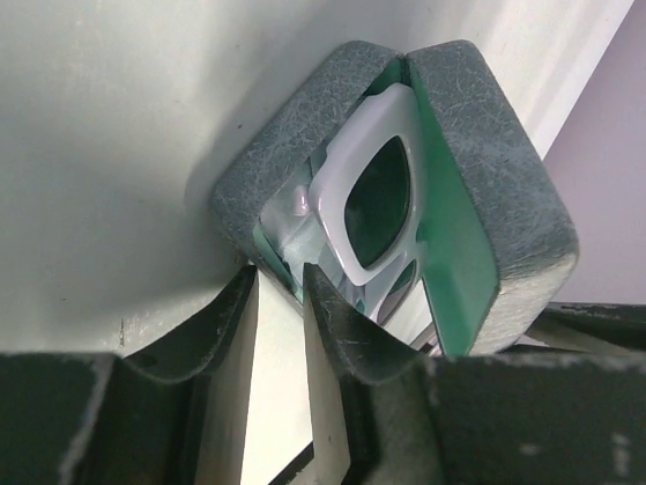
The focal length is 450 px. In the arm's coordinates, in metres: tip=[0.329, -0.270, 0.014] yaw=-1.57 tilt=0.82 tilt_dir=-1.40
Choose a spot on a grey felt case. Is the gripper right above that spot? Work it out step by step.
Grey felt case: at (527, 230)
Spot straight below the gripper: (274, 266)
Offset right in the image ≈ 0.020 m
Offset up in the image ≈ 0.044 m
Image right, in the arm's axes = (cos(yaw), sin(yaw)) = (cos(-1.57), sin(-1.57)) = (0.001, -1.000)
Image up, in the arm's axes = (-sin(yaw), cos(yaw)) = (1.000, 0.001)
Move = offset right * image right + offset up * image up = 0.020 * (0.001, -1.000) + 0.044 * (1.000, 0.001) = (0.044, -0.020) m
New position = tip + move = (0.329, -0.270) + (0.044, -0.020) = (0.373, -0.290) m
Length of the move = sqrt(0.044^2 + (-0.020)^2) = 0.048 m
Lined up (within 0.02 m)? 0.048 >= 0.02, so no
